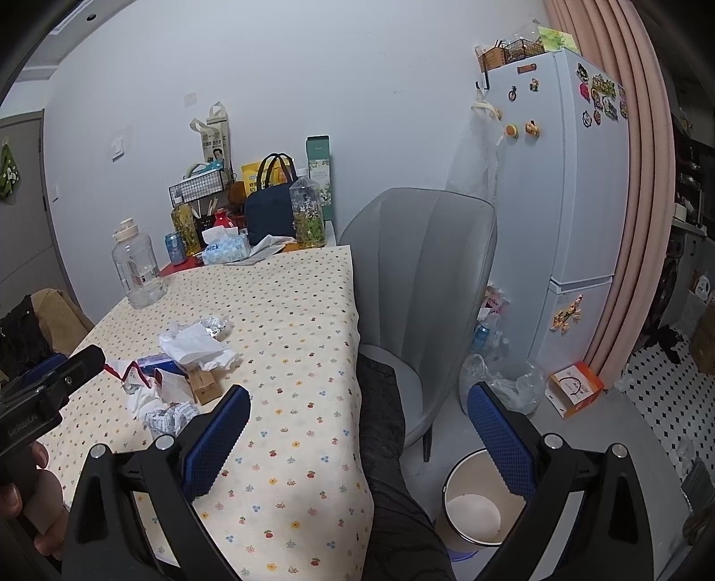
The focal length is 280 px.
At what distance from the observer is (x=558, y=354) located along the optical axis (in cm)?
95.7

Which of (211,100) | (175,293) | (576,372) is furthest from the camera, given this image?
(576,372)

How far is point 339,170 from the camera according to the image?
3.439ft

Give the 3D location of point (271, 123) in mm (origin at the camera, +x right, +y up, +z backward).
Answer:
(-356, 756, -911)

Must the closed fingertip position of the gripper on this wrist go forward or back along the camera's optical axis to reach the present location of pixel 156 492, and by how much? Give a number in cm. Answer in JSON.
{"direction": "back", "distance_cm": 8.7}

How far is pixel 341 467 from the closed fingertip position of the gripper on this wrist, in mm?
152

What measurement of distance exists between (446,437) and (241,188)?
1.307m

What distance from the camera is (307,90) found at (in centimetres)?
85.5

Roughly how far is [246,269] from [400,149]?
818 mm

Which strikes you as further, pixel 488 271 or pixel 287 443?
pixel 488 271

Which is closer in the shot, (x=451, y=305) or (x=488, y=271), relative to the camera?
(x=488, y=271)

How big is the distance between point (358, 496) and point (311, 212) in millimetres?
683

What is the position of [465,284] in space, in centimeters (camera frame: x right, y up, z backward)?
(20.3, 4.2, -48.9)

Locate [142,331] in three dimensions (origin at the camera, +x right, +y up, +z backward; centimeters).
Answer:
(-45.6, -5.4, -45.1)

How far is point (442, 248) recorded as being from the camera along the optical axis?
0.593 meters

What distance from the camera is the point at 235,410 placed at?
9.3 centimetres

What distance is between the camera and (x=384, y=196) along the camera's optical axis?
0.744 metres

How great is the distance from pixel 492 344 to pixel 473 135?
93.3cm

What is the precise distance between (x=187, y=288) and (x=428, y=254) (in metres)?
0.616

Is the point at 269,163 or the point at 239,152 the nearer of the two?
the point at 269,163

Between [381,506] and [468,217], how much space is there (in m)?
0.542

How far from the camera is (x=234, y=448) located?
24.0 centimetres

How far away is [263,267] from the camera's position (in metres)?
0.670

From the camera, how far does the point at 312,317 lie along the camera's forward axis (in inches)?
17.62

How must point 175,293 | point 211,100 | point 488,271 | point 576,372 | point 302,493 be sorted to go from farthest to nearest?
point 576,372 > point 211,100 > point 175,293 > point 488,271 > point 302,493

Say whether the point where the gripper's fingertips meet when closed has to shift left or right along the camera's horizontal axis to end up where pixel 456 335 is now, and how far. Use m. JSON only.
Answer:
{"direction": "right", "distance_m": 0.189}

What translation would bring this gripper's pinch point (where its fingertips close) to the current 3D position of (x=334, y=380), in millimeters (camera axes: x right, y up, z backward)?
(-28, -53, -197)
